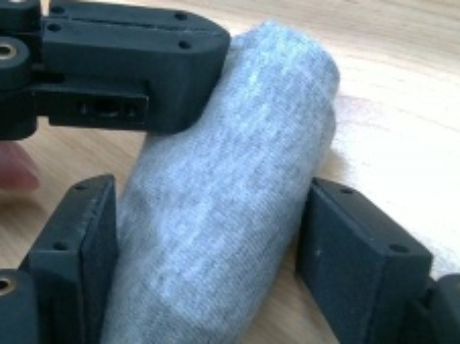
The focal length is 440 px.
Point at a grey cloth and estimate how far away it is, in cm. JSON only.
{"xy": [216, 190], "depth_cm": 8.0}
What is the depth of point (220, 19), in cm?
15.9
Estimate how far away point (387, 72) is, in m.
0.123
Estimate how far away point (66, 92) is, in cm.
9.1
